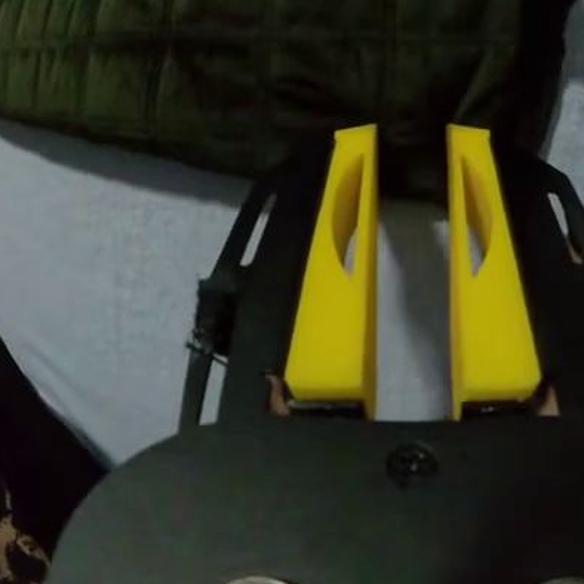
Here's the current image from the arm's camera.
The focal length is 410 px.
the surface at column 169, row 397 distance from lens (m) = 0.292
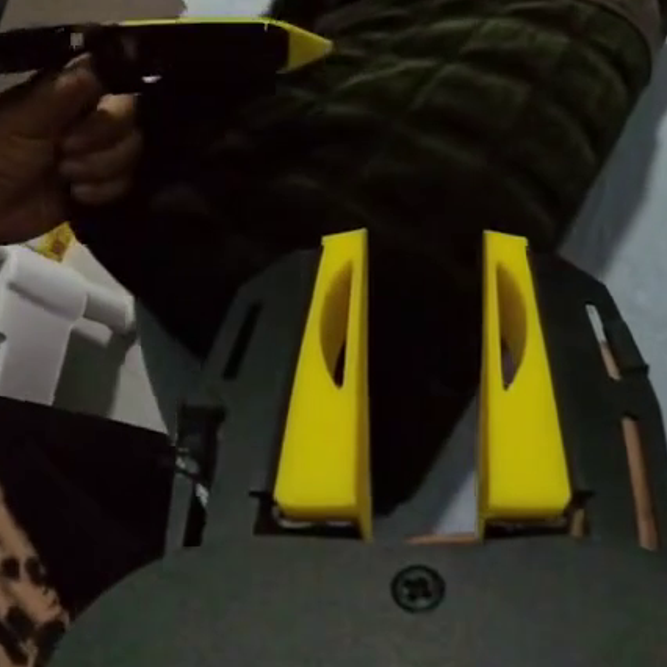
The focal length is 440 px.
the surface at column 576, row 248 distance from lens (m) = 0.230
